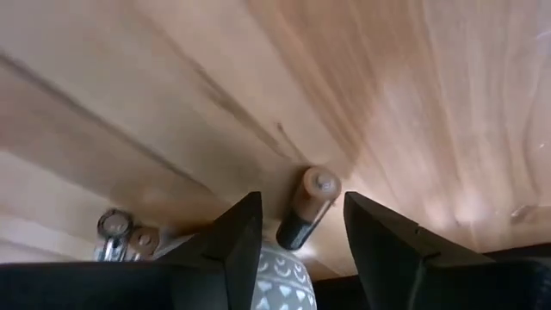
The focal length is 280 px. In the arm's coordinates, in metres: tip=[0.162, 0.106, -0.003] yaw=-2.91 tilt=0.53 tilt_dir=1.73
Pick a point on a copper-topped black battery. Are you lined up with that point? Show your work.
Copper-topped black battery: at (306, 208)
Spot straight below the gripper: (307, 203)
Error right in the picture ~ -0.001 m
Error up in the picture ~ 0.002 m
Picture right, in the arm's axes = (cos(yaw), sin(yaw)) = (cos(-2.91), sin(-2.91)) = (-0.973, -0.230)
Picture up, in the arm's axes = (-sin(yaw), cos(yaw)) = (0.230, -0.973)
Move = error right * picture right + error up * picture up = -0.001 * (-0.973, -0.230) + 0.002 * (0.230, -0.973) = (0.001, -0.002) m
Goal = tip + move = (0.162, 0.106) + (0.001, -0.002) = (0.163, 0.104) m
Distance to move = sqrt(0.001**2 + (-0.002)**2) = 0.002 m
Lined up (within 0.02 m)? 0.002 < 0.02, so yes
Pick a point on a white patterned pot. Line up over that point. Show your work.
White patterned pot: at (284, 275)
Spot straight below the gripper: (307, 203)
Error right in the picture ~ -0.008 m
Error up in the picture ~ -0.039 m
Picture right, in the arm's axes = (cos(yaw), sin(yaw)) = (cos(-2.91), sin(-2.91)) = (-0.973, -0.230)
Picture up, in the arm's axes = (-sin(yaw), cos(yaw)) = (0.230, -0.973)
Move = error right * picture right + error up * picture up = -0.008 * (-0.973, -0.230) + (-0.039) * (0.230, -0.973) = (-0.001, 0.040) m
Goal = tip + move = (0.162, 0.106) + (-0.001, 0.040) = (0.161, 0.146) m
Distance to move = sqrt((-0.001)**2 + 0.040**2) = 0.040 m
Lined up already (within 0.02 m)? 0.040 >= 0.02, so no
